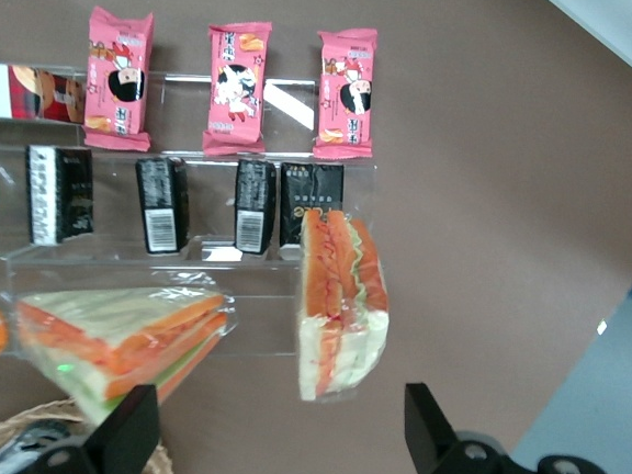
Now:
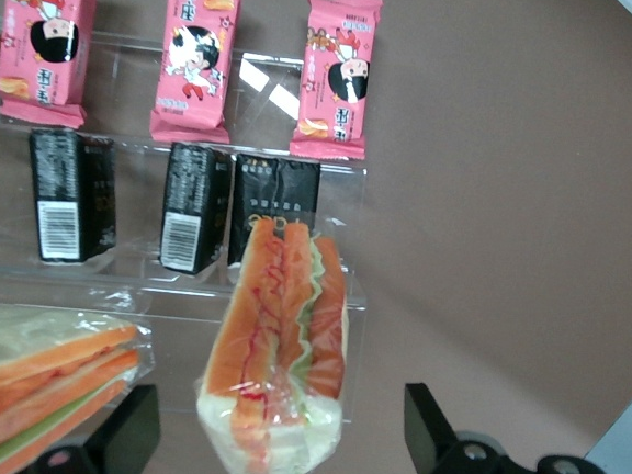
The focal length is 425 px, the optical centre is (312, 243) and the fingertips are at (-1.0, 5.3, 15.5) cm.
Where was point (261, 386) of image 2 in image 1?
[337, 311]
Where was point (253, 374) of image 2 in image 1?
[332, 304]
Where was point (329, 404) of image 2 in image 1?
[382, 315]
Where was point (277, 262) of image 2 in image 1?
[327, 238]
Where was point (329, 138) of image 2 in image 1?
[344, 143]
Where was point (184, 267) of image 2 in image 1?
[254, 249]
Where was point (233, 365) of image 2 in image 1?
[319, 301]
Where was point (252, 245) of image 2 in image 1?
[308, 228]
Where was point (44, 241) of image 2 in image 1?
[151, 239]
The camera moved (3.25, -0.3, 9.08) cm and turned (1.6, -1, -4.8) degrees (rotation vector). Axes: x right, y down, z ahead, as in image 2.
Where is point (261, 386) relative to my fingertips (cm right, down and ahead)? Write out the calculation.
Same point in image 1: (337, 311)
Lens distortion: small
Without the rotation = (337, 311) rotated by (-1.6, 1, 4.8) degrees = (338, 325)
Disparity in x = 338 - 261 = 77 px
Pixels from centre = 338 - 312 = 26 px
Depth = (focal length * move right - pixels from centre * move ahead) / disparity = (425 * 3.25 - 26 * 9.08) / 77 = (1381.25 - 236.08) / 77 = 1145.17 / 77 = 14.9 cm
Right of the camera = (x - centre x) * depth / focal length = (261 - 312) * 14.9 / 425 = -1.8 cm
Down from the camera = (y - centre y) * depth / focal length = (386 - 243) * 14.9 / 425 = 5.0 cm
From the fingertips = (right, down, depth) - fingertips = (-1.8, 5.0, 14.9) - (-1.0, 5.3, 15.5) = (-0.8, -0.3, -0.6) cm
Between the fingers? yes
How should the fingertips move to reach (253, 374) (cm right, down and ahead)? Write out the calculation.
Same point in image 1: (332, 304)
Lens distortion: small
Without the rotation = (332, 304) rotated by (-1.6, 1, 4.8) degrees = (334, 318)
Disparity in x = 334 - 253 = 81 px
Pixels from centre = 334 - 312 = 22 px
Depth = (focal length * move right - pixels from centre * move ahead) / disparity = (425 * 3.25 - 22 * 9.08) / 81 = (1381.25 - 199.76) / 81 = 1181.49 / 81 = 14.6 cm
Right of the camera = (x - centre x) * depth / focal length = (253 - 312) * 14.6 / 425 = -2.0 cm
Down from the camera = (y - centre y) * depth / focal length = (374 - 243) * 14.6 / 425 = 4.5 cm
From the fingertips = (right, down, depth) - fingertips = (-2.0, 4.5, 14.6) - (-1.0, 5.3, 15.5) = (-1.0, -0.8, -0.9) cm
Between the fingers? yes
